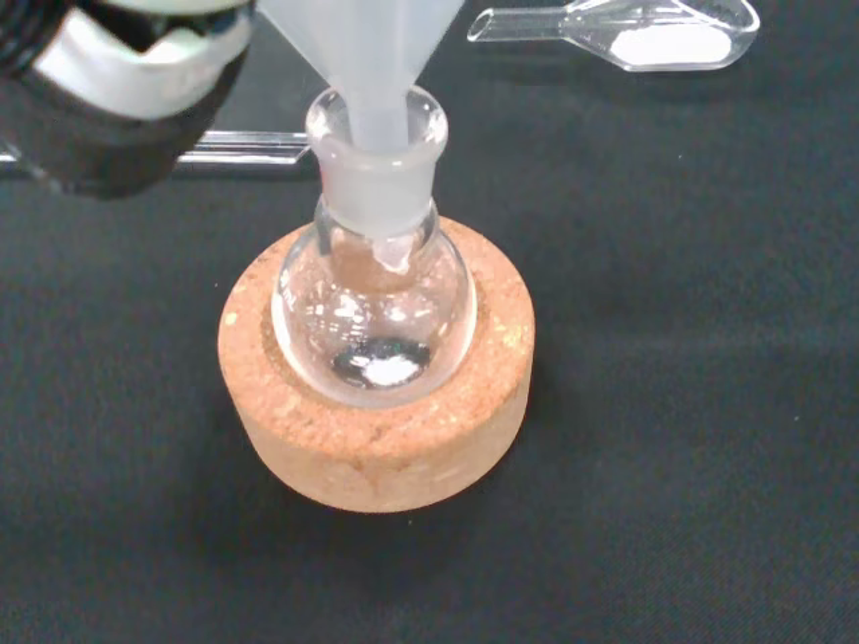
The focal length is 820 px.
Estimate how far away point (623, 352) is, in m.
0.23
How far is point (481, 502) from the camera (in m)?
0.20
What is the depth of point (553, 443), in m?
0.21
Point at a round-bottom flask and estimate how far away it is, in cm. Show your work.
Position in the image: (373, 302)
Edges: (293, 248), (454, 248)
Size in pixels = 454 - 293 = 161 px
Real size ≈ 3.7 cm
Depth = focal length × real size / size in pixels = 820 × 3.7 / 161 = 18.8 cm
